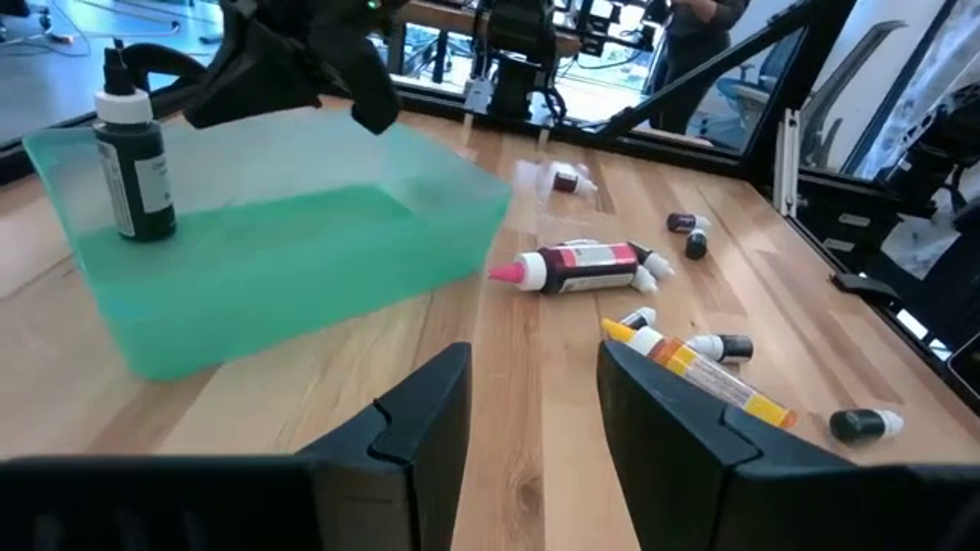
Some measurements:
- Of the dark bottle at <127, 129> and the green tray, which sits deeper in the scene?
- the green tray
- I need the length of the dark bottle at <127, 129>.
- 120mm
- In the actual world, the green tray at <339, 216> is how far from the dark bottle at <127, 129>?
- 157mm
